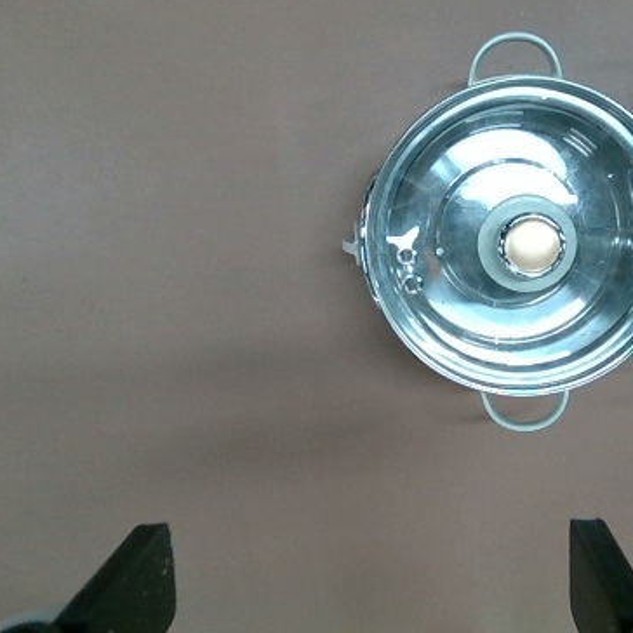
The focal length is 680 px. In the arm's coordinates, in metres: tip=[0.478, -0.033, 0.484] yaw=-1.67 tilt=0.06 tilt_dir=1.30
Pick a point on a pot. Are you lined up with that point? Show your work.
Pot: at (513, 246)
Where the gripper would land: (426, 310)
Offset right in the image ≈ 0.063 m
Offset up in the image ≈ 0.056 m
Image right, in the arm's axes = (cos(yaw), sin(yaw)) = (cos(-1.67), sin(-1.67)) = (-0.099, -0.995)
Image up, in the arm's axes = (-sin(yaw), cos(yaw)) = (0.995, -0.099)
Move = offset right * image right + offset up * image up = 0.063 * (-0.099, -0.995) + 0.056 * (0.995, -0.099) = (0.049, -0.068) m
Target = tip + move = (0.478, -0.033) + (0.049, -0.068) = (0.527, -0.101) m
Length of the move = sqrt(0.049^2 + (-0.068)^2) = 0.084 m
Lined up (within 0.02 m)? 0.084 >= 0.02, so no
